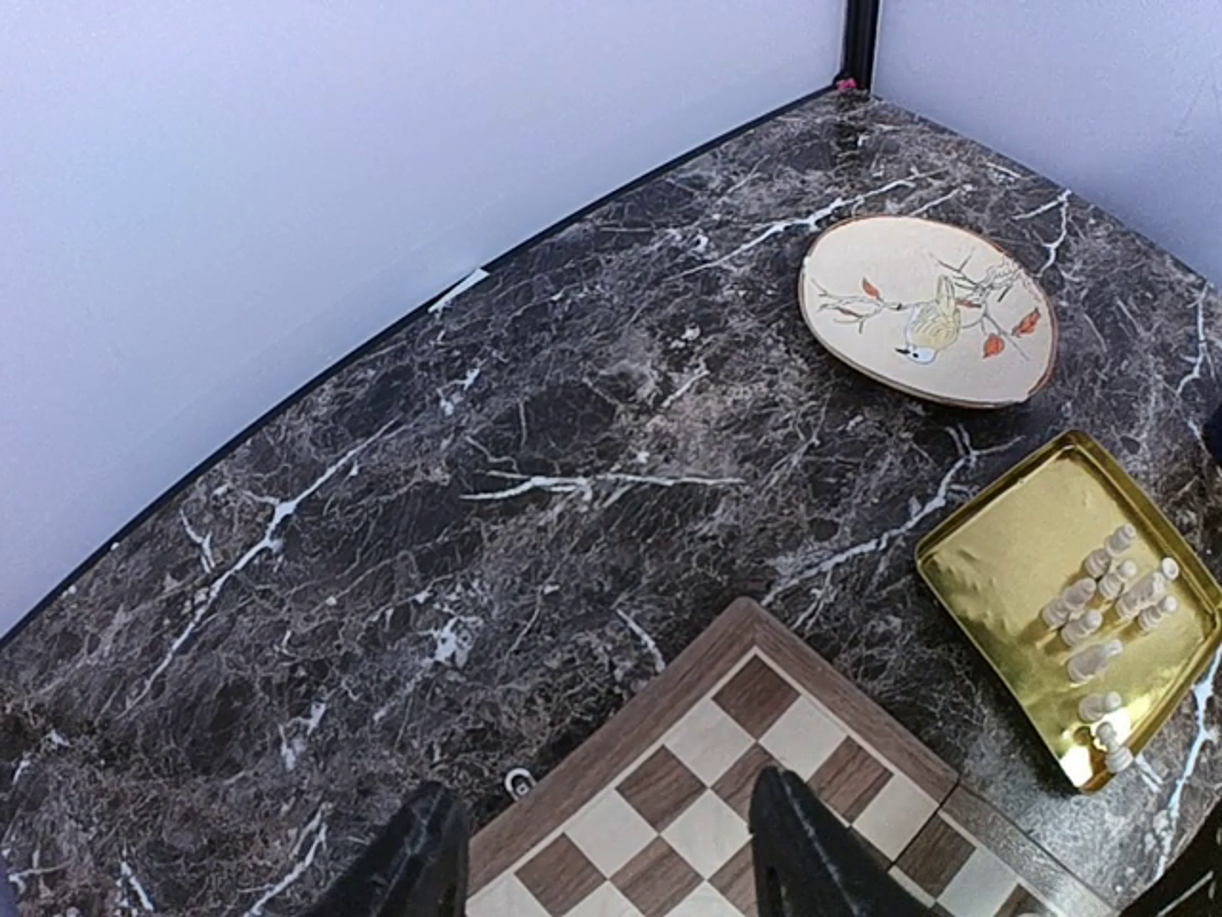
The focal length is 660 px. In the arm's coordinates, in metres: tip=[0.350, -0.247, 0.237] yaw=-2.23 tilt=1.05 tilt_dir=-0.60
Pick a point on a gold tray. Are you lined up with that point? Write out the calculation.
Gold tray: at (1012, 549)
Going straight down, the gripper lands at: (658, 850)
Offset right in the picture ≈ 0.217 m
Offset up in the picture ≈ 0.138 m
Picture right, in the arm's axes = (cos(yaw), sin(yaw)) = (cos(-2.23), sin(-2.23)) = (-0.612, -0.790)
Picture up, in the arm's axes = (-sin(yaw), cos(yaw)) = (0.790, -0.612)
Move = offset right * picture right + offset up * picture up = 0.217 * (-0.612, -0.790) + 0.138 * (0.790, -0.612) = (-0.024, -0.256) m
Goal = tip + move = (0.350, -0.247) + (-0.024, -0.256) = (0.326, -0.503) m
Length of the move = sqrt((-0.024)^2 + (-0.256)^2) = 0.257 m
Lined up (within 0.02 m)? 0.257 >= 0.02, so no
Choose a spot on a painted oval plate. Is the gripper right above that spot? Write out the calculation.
Painted oval plate: at (909, 297)
Going straight down, the gripper lands at: (658, 850)
Offset right in the picture ≈ 0.209 m
Offset up in the picture ≈ 0.341 m
Picture right, in the arm's axes = (cos(yaw), sin(yaw)) = (cos(-2.23), sin(-2.23)) = (-0.612, -0.790)
Picture up, in the arm's axes = (-sin(yaw), cos(yaw)) = (0.790, -0.612)
Move = offset right * picture right + offset up * picture up = 0.209 * (-0.612, -0.790) + 0.341 * (0.790, -0.612) = (0.141, -0.374) m
Goal = tip + move = (0.350, -0.247) + (0.141, -0.374) = (0.491, -0.621) m
Length of the move = sqrt(0.141^2 + (-0.374)^2) = 0.400 m
Lined up (within 0.02 m)? 0.400 >= 0.02, so no
